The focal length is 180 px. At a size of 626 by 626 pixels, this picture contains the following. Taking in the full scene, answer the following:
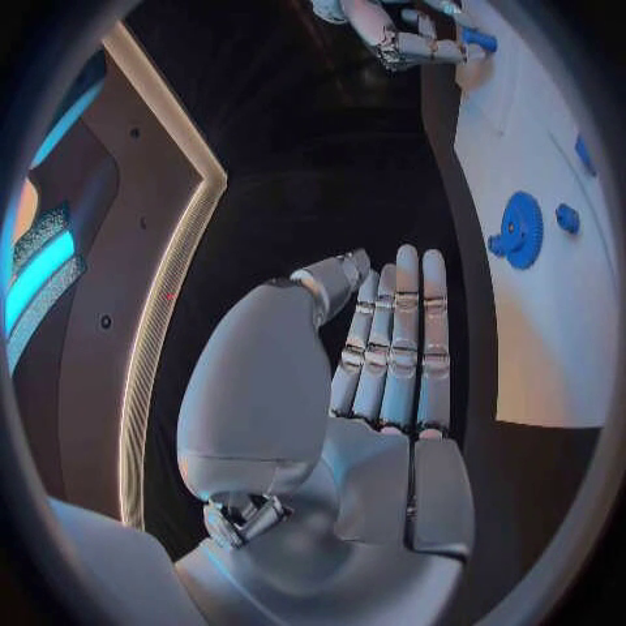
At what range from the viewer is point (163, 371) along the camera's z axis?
1.095 m

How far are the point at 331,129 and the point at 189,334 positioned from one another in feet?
4.190

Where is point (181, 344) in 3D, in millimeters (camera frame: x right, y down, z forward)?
(-911, 174, 1013)

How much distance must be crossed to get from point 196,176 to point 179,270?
617mm

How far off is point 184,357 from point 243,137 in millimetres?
1216

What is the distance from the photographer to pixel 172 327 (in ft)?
3.680

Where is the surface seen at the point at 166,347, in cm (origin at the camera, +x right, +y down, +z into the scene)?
(-119.4, 22.1, 112.7)

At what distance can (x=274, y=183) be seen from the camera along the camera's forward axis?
896mm

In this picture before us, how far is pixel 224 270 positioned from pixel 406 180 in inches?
37.94

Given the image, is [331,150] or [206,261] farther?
[206,261]

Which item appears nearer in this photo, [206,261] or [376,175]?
[376,175]

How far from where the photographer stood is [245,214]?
94.9 cm

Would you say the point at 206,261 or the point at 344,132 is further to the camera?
the point at 206,261

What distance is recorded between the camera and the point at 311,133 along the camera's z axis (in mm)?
788

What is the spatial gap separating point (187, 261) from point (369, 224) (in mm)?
1326

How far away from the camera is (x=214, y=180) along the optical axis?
3.722 feet

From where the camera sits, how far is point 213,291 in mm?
939

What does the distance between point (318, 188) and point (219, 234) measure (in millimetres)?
715

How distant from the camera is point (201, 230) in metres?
1.179

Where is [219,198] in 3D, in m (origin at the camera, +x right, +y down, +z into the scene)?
(-0.751, -0.722, 1.180)

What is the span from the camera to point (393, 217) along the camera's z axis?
0.577 metres
